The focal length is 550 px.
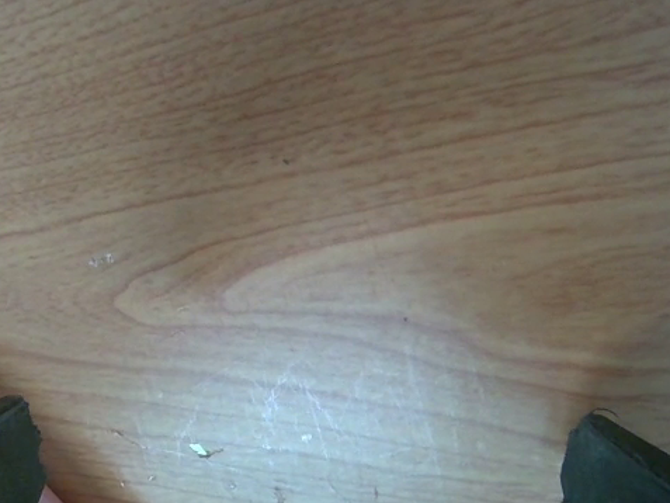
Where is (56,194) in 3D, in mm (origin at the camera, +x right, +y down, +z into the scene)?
(-58, -12, 111)

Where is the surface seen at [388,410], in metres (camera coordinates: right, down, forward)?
(0.010, 0.031, 0.109)

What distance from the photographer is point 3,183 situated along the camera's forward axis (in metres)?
0.113

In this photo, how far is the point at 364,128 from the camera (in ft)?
0.305

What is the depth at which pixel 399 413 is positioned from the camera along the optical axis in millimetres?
109

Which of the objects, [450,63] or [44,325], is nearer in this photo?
[450,63]

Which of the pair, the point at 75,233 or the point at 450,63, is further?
the point at 75,233

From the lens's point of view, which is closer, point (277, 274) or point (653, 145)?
point (653, 145)

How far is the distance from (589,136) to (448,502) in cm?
7.5

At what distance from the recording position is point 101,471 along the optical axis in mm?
134

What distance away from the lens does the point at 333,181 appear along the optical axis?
3.82 inches

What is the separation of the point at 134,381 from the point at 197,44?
0.245 ft

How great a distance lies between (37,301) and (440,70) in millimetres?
100

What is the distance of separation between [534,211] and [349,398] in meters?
0.050

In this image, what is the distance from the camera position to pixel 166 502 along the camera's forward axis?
0.434 ft

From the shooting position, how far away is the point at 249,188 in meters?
0.101

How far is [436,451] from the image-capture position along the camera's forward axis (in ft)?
0.360

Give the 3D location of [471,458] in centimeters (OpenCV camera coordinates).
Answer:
(2.6, 4.0, 10.9)

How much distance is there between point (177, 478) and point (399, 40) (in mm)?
108

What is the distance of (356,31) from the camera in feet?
0.289
